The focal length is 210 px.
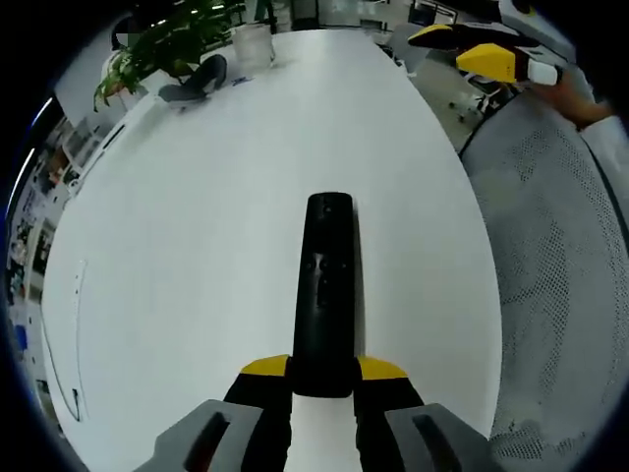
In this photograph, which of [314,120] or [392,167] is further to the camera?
[314,120]

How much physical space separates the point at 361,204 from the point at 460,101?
289.0cm

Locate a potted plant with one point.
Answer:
(162, 44)

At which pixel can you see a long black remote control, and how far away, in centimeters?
[324, 284], 12.3 centimeters

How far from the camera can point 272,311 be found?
149 mm

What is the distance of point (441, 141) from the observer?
0.22 meters

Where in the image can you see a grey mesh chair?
(550, 256)

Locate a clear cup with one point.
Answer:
[251, 44]

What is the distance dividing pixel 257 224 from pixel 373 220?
10.1 cm

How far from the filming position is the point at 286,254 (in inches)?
6.52

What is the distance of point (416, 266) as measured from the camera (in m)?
0.16

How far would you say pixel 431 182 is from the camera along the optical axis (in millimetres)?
191

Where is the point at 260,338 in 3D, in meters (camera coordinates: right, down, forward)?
(-0.048, 0.064, 0.141)

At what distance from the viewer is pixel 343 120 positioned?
0.758 feet

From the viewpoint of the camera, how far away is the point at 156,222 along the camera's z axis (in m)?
0.18

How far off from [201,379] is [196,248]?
4.68 inches

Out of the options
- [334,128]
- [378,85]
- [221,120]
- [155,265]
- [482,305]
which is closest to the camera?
[482,305]

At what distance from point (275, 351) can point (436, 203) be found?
0.20m

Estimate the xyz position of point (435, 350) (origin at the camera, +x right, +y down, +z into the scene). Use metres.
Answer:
(0.086, 0.076, 0.133)

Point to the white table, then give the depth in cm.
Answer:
(197, 216), 18.3 cm

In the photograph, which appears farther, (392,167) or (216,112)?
(216,112)

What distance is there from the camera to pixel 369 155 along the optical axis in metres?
0.20
